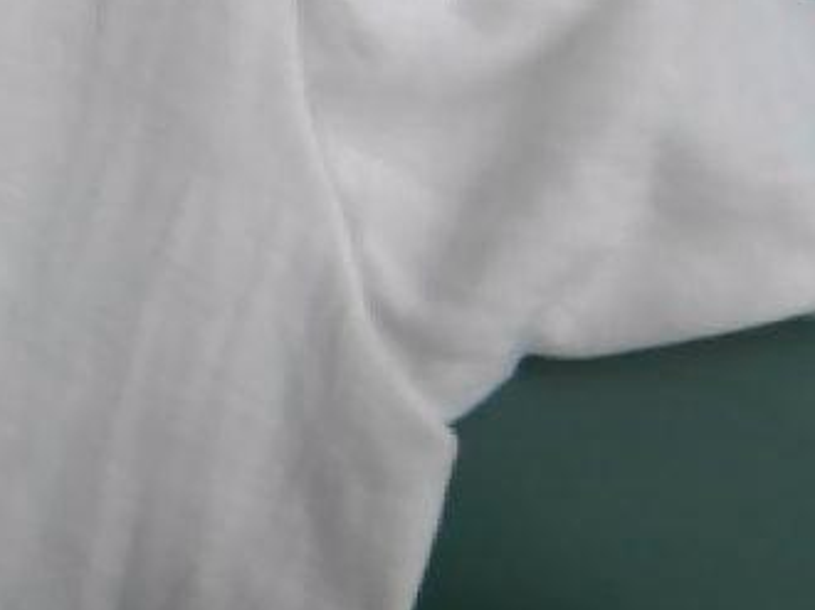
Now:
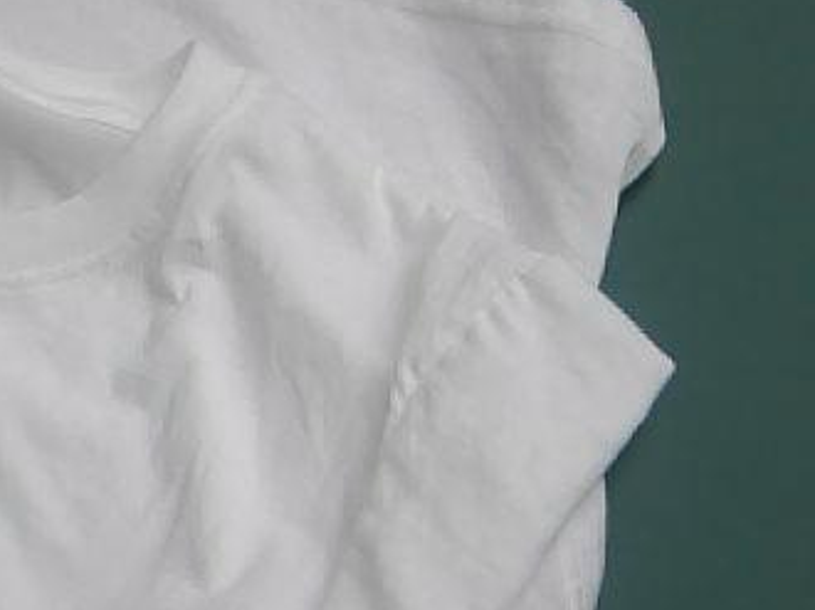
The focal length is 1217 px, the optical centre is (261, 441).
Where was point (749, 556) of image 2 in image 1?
out of view
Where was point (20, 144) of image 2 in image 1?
out of view
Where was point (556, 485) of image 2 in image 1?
out of view
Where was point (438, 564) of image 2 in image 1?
out of view
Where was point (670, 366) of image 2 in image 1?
out of view
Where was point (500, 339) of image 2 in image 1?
out of view
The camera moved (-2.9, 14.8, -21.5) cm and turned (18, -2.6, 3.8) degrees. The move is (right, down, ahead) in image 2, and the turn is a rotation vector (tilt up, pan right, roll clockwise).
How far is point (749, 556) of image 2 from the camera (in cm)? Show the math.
In image 1: out of view, so can't triangulate
Depth by eye ≈ 32.0 cm
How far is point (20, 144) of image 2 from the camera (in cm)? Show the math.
In image 1: out of view, so can't triangulate
Depth by eye ≈ 38.2 cm
